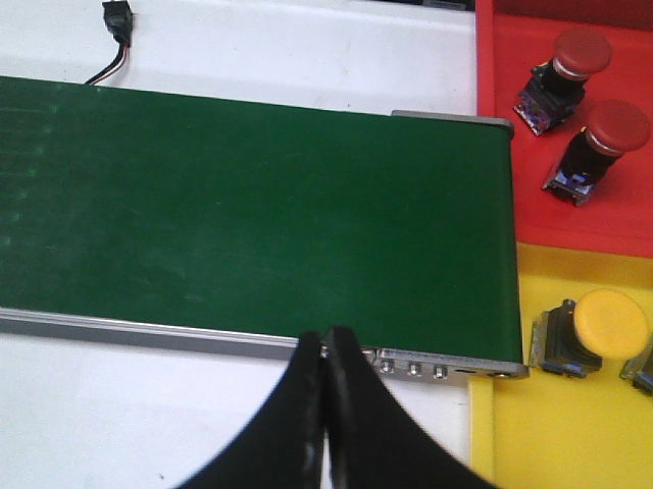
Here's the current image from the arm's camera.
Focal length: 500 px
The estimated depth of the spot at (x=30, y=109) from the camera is 12 inches.
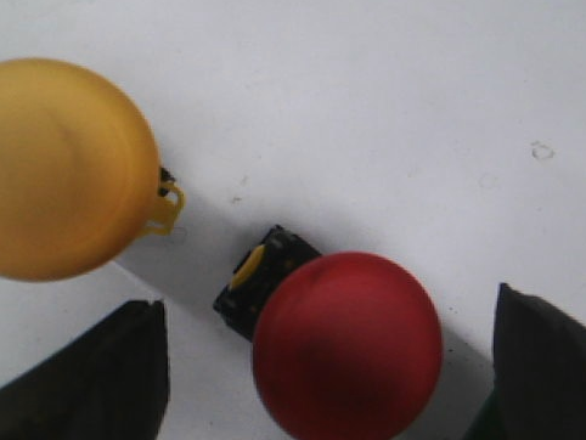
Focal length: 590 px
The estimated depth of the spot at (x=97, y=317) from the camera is 7 inches.
